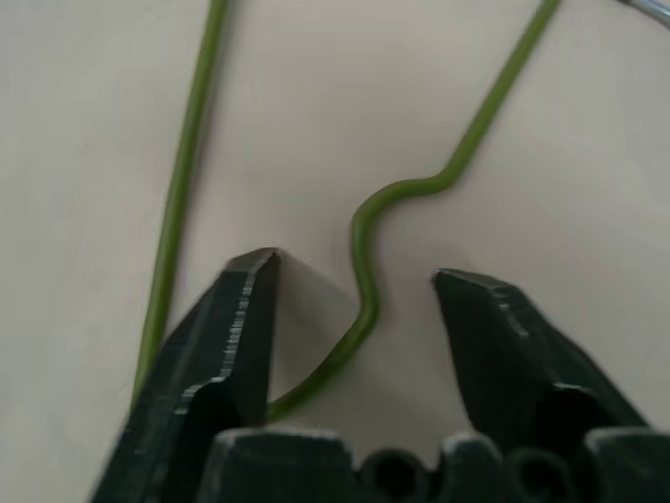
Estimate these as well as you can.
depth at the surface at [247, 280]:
0.08 meters
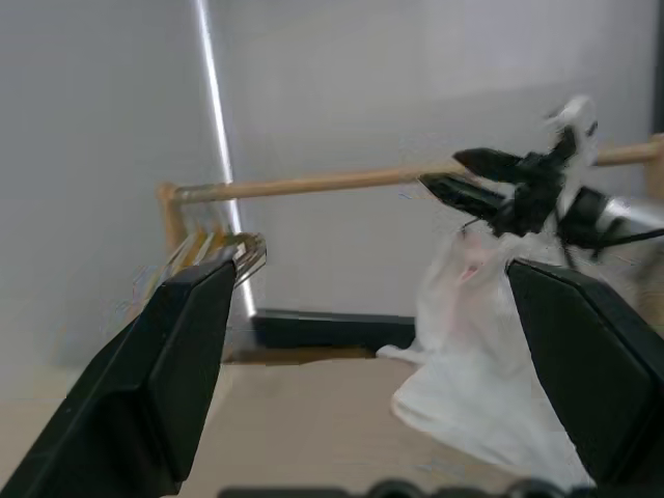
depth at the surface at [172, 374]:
0.07 meters
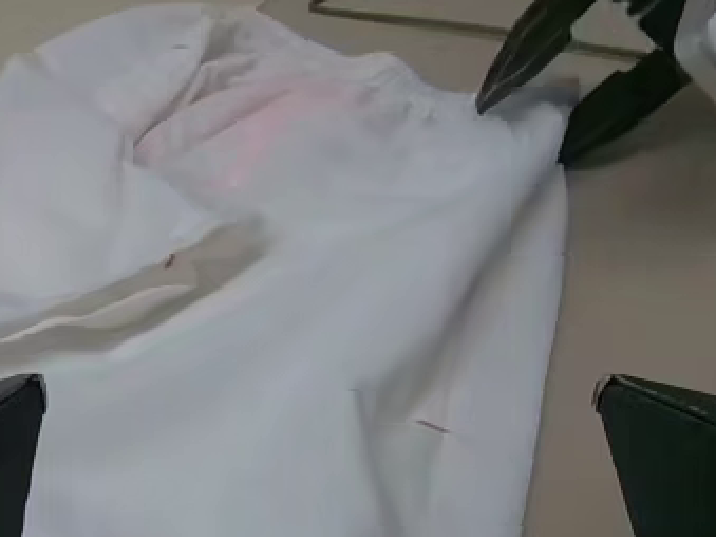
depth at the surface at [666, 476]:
0.09 meters
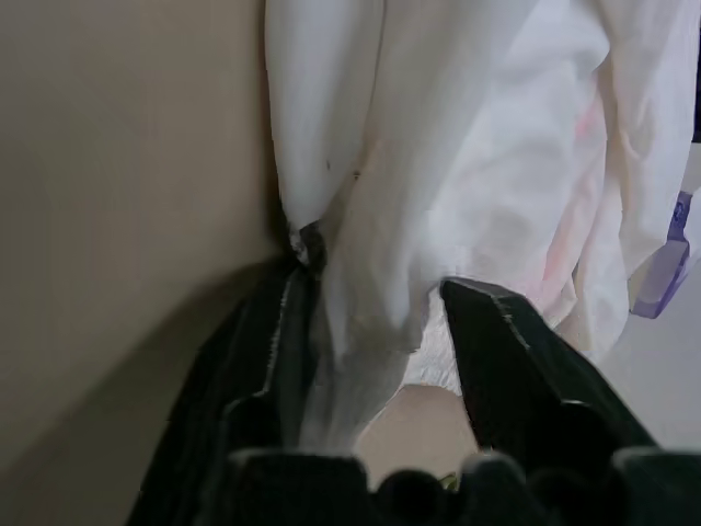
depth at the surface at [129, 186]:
0.07 meters
